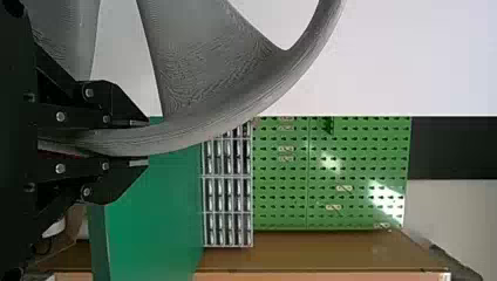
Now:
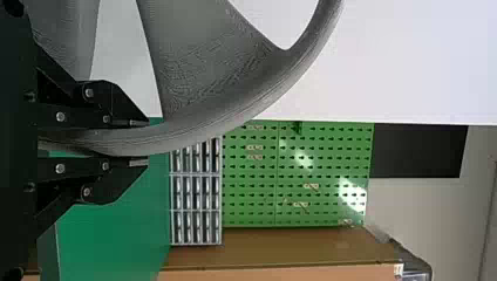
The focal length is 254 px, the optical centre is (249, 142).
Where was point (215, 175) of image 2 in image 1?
[246, 177]
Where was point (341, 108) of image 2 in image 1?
[390, 102]
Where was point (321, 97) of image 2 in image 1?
[368, 92]
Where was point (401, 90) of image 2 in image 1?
[458, 81]
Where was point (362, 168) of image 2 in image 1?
[399, 168]
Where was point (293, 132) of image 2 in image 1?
[324, 133]
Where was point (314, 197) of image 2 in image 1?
[348, 199]
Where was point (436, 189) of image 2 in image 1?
[485, 191]
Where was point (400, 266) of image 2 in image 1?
[446, 275]
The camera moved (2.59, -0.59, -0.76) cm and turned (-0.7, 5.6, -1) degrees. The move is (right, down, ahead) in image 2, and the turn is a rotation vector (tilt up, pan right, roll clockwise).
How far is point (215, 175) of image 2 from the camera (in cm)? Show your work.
Same point in image 1: (246, 177)
Lens distortion: small
Without the rotation = (246, 177) rotated by (0.7, -5.6, 1) degrees = (221, 174)
Parallax in x = 221 − 215 = 6 px, too small to triangulate
Estimated depth ≈ 109.2 cm
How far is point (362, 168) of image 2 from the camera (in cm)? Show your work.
Same point in image 1: (399, 168)
Lens distortion: small
Without the rotation = (399, 168) rotated by (0.7, -5.6, 1) degrees = (367, 166)
Parallax in x = 367 − 362 = 5 px, too small to triangulate
Estimated depth ≈ 129.6 cm
